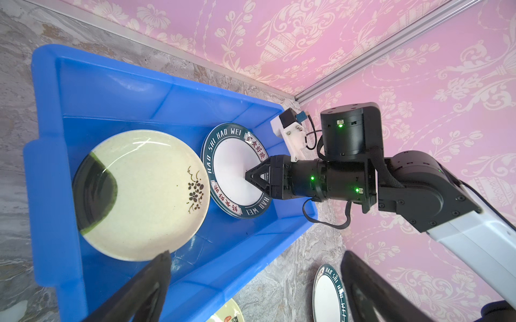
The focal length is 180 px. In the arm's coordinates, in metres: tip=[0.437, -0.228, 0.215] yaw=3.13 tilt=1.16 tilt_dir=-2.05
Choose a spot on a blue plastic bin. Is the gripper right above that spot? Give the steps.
Blue plastic bin: pixel (99, 96)
Spot straight below the gripper: (135, 263)
Error right in the image ≈ -0.091 m
Error up in the image ≈ 0.149 m
Image right, in the arm's axes = (cos(yaw), sin(yaw)) = (cos(3.13), sin(3.13)) = (-1.000, 0.012)
Image up, in the arm's axes = (-sin(yaw), cos(yaw)) = (-0.012, -1.000)
Move = error right × image right + error up × image up = -0.091 × (-1.000, 0.012) + 0.149 × (-0.012, -1.000) = (0.089, -0.150) m
Goal = tip + move = (0.437, -0.228) + (0.089, -0.150) = (0.526, -0.378) m
Length of the move = √(0.089² + (-0.150)²) = 0.174 m
Lined up (within 0.02 m)? 0.174 ≥ 0.02, so no
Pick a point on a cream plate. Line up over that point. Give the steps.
Cream plate: pixel (140, 187)
Spot straight below the gripper: (135, 263)
Error right in the image ≈ -0.020 m (measured in the arm's xy plane; from this camera angle, the point appears right of the landing spot)
Error up in the image ≈ 0.080 m
Image right, in the arm's axes = (cos(yaw), sin(yaw)) = (cos(3.13), sin(3.13)) = (-1.000, 0.012)
Image up, in the arm's axes = (-sin(yaw), cos(yaw)) = (-0.012, -1.000)
Move = error right × image right + error up × image up = -0.020 × (-1.000, 0.012) + 0.080 × (-0.012, -1.000) = (0.019, -0.080) m
Goal = tip + move = (0.437, -0.228) + (0.019, -0.080) = (0.456, -0.308) m
Length of the move = √(0.019² + (-0.080)²) = 0.082 m
Lined up already (within 0.02 m)? 0.082 ≥ 0.02, so no
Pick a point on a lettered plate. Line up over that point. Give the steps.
Lettered plate: pixel (233, 151)
Spot straight below the gripper: (135, 263)
Error right in the image ≈ 0.122 m
Error up in the image ≈ 0.186 m
Image right, in the arm's axes = (cos(yaw), sin(yaw)) = (cos(3.13), sin(3.13)) = (-1.000, 0.012)
Image up, in the arm's axes = (-sin(yaw), cos(yaw)) = (-0.012, -1.000)
Move = error right × image right + error up × image up = 0.122 × (-1.000, 0.012) + 0.186 × (-0.012, -1.000) = (-0.124, -0.185) m
Goal = tip + move = (0.437, -0.228) + (-0.124, -0.185) = (0.313, -0.413) m
Length of the move = √((-0.124)² + (-0.185)²) = 0.223 m
Lined up already (within 0.02 m)? 0.223 ≥ 0.02, so no
